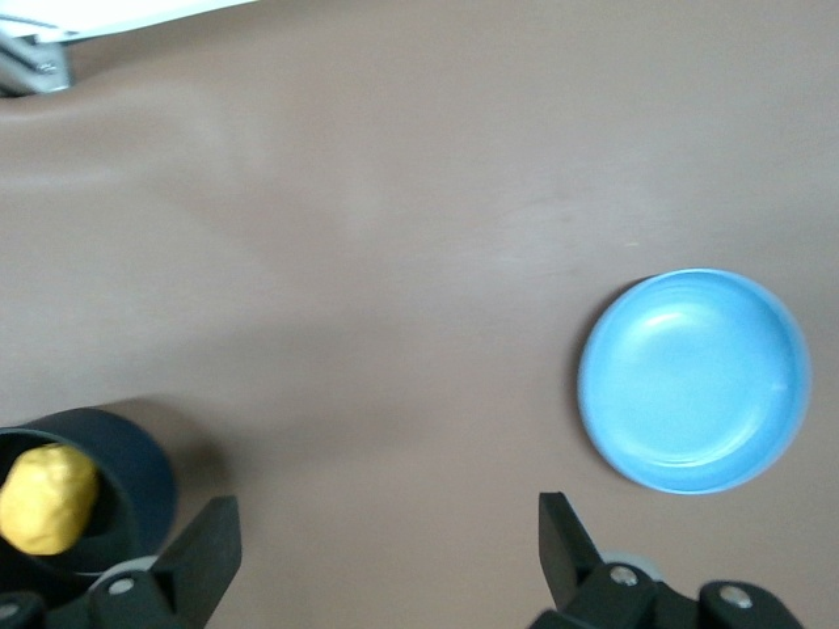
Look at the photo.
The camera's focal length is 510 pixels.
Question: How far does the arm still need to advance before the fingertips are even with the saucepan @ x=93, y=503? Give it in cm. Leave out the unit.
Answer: 25.5

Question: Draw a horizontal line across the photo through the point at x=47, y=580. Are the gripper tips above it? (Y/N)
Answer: Y.

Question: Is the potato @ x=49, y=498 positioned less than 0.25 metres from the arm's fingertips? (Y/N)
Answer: N.

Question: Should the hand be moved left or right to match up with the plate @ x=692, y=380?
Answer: right

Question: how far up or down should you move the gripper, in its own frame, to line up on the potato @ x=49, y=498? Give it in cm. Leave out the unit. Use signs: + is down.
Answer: 10.9

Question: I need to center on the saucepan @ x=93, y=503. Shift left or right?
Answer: left

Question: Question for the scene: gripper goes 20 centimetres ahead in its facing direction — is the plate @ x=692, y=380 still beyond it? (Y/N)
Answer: Y.

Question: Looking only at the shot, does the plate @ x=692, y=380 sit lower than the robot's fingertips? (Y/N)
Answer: N.

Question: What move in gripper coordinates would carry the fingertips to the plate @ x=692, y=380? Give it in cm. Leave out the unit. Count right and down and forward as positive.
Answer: [25.5, 3.1, 28.3]

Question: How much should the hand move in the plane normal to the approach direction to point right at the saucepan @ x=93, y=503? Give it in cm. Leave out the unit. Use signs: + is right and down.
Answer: [-26.8, 13.1]

